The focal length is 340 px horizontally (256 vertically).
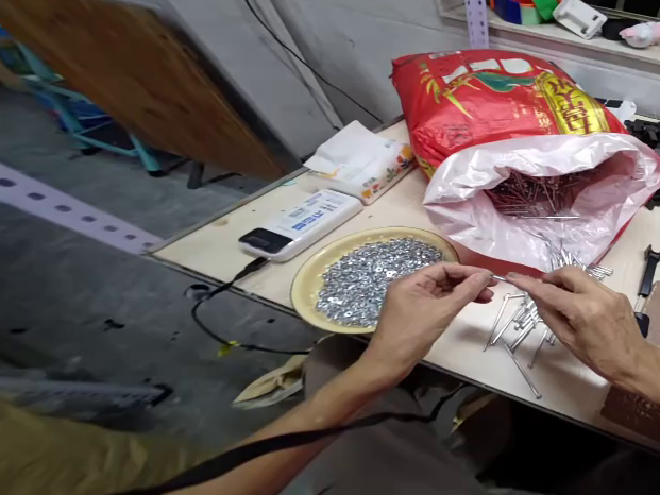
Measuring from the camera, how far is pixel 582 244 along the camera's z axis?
1.317 ft

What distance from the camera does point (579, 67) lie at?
62.1 cm

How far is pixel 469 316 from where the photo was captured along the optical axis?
432mm

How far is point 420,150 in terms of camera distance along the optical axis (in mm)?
452

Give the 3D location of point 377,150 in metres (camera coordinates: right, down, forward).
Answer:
(0.052, -0.198, 0.592)

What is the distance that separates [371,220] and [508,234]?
226 mm

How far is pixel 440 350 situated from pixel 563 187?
1.205ft

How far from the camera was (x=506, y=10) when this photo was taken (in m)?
0.676

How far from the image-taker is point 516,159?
1.192 ft

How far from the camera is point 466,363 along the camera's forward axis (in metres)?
0.397

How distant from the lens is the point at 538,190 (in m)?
0.486

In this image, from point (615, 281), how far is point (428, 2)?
3.097 feet

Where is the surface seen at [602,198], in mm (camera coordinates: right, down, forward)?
(337, -86, 395)

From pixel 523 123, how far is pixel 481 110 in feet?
0.210

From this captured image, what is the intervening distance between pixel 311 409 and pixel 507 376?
7.44 inches

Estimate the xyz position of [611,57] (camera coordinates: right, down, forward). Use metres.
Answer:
(0.506, -0.551, 0.538)

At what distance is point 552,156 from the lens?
14.14 inches

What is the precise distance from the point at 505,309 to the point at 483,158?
0.821 ft
